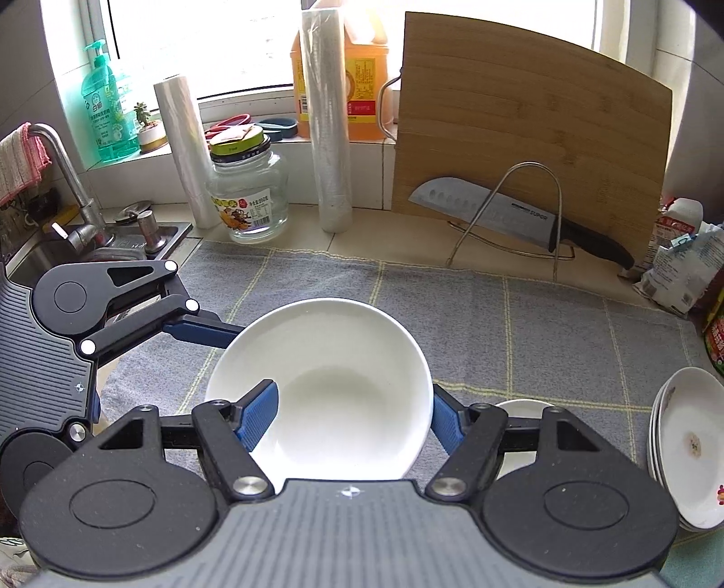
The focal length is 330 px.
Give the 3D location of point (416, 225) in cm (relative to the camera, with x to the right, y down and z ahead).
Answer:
(9.3, -11.7, 46.0)

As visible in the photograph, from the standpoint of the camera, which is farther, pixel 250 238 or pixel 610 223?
pixel 250 238

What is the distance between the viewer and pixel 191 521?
0.042 m

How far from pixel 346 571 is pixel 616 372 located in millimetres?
385

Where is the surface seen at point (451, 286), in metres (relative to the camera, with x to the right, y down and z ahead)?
(0.116, -0.025, 0.375)

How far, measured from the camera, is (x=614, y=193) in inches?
11.53

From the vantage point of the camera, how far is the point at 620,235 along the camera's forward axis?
312 mm

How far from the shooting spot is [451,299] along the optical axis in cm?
36.3

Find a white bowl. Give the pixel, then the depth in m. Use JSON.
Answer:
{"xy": [325, 388], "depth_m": 0.160}

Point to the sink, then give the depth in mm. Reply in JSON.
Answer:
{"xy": [68, 253], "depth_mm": 457}

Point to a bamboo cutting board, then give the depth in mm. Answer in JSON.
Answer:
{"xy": [534, 136], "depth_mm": 296}

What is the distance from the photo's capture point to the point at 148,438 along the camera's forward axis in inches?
2.60

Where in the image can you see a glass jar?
[247, 193]

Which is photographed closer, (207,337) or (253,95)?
(207,337)

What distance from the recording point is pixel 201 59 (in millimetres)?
471

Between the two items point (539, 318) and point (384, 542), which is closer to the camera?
point (384, 542)

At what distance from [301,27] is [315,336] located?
1.074 ft

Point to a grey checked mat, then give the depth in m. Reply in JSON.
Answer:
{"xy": [498, 326], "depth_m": 0.334}

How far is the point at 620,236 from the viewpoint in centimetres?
31.3

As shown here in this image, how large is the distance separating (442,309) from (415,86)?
251mm

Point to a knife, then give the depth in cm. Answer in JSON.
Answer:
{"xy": [498, 217], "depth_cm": 34.9}

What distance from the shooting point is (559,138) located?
287 mm

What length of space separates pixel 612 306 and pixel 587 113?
9.60 inches
